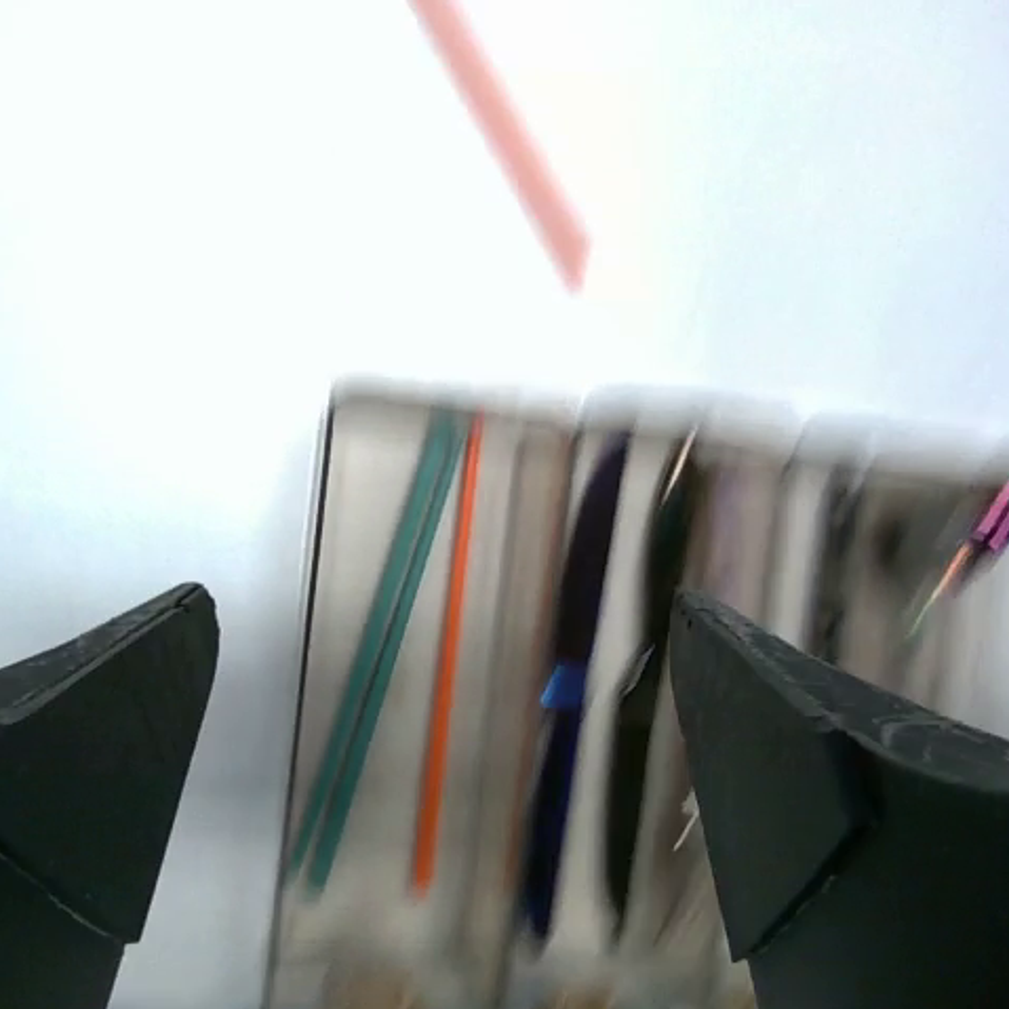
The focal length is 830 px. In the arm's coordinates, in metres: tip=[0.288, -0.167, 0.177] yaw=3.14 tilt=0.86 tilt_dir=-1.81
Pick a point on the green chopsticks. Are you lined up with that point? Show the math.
Green chopsticks: at (376, 632)
Spot straight below the gripper: (342, 533)
Gap right in the picture: about 0.013 m
Gap up in the picture: about -0.039 m
Picture right, in the arm's axes = (cos(yaw), sin(yaw)) = (cos(3.14), sin(3.14)) = (-1.000, 0.002)
Picture up, in the arm's axes = (-sin(yaw), cos(yaw)) = (-0.002, -1.000)
Move = gap right * picture right + gap up * picture up = 0.013 * (-1.000, 0.002) + (-0.039) * (-0.002, -1.000) = (-0.013, 0.039) m
New position = tip + move = (0.288, -0.167) + (-0.013, 0.039) = (0.275, -0.128) m
Length of the move = sqrt((-0.013)^2 + 0.039^2) = 0.041 m
Lined up (within 0.02 m)? 0.041 >= 0.02, so no
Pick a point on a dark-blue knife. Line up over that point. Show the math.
Dark-blue knife: at (569, 696)
Spot straight below the gripper: (342, 533)
Gap right in the picture: about 0.091 m
Gap up in the picture: about -0.068 m
Picture right, in the arm's axes = (cos(yaw), sin(yaw)) = (cos(3.14), sin(3.14)) = (-1.000, 0.002)
Picture up, in the arm's axes = (-sin(yaw), cos(yaw)) = (-0.002, -1.000)
Move = gap right * picture right + gap up * picture up = 0.091 * (-1.000, 0.002) + (-0.068) * (-0.002, -1.000) = (-0.091, 0.068) m
New position = tip + move = (0.288, -0.167) + (-0.091, 0.068) = (0.197, -0.099) m
Length of the move = sqrt((-0.091)^2 + 0.068^2) = 0.114 m
Already lined up (within 0.02 m)? 0.114 >= 0.02, so no
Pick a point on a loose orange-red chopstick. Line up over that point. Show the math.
Loose orange-red chopstick: at (506, 148)
Spot straight below the gripper: (342, 533)
Gap right in the picture: about 0.064 m
Gap up in the picture: about 0.148 m
Picture right, in the arm's axes = (cos(yaw), sin(yaw)) = (cos(3.14), sin(3.14)) = (-1.000, 0.002)
Picture up, in the arm's axes = (-sin(yaw), cos(yaw)) = (-0.002, -1.000)
Move = gap right * picture right + gap up * picture up = 0.064 * (-1.000, 0.002) + 0.148 * (-0.002, -1.000) = (-0.064, -0.148) m
New position = tip + move = (0.288, -0.167) + (-0.064, -0.148) = (0.224, -0.315) m
Length of the move = sqrt((-0.064)^2 + (-0.148)^2) = 0.161 m
Already lined up (within 0.02 m)? 0.161 >= 0.02, so no
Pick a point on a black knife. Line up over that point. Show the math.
Black knife: at (643, 696)
Spot straight below the gripper: (342, 533)
Gap right in the picture: about 0.123 m
Gap up in the picture: about -0.070 m
Picture right, in the arm's axes = (cos(yaw), sin(yaw)) = (cos(3.14), sin(3.14)) = (-1.000, 0.002)
Picture up, in the arm's axes = (-sin(yaw), cos(yaw)) = (-0.002, -1.000)
Move = gap right * picture right + gap up * picture up = 0.123 * (-1.000, 0.002) + (-0.070) * (-0.002, -1.000) = (-0.123, 0.070) m
New position = tip + move = (0.288, -0.167) + (-0.123, 0.070) = (0.165, -0.097) m
Length of the move = sqrt((-0.123)^2 + 0.070^2) = 0.142 m
Already lined up (within 0.02 m)? 0.142 >= 0.02, so no
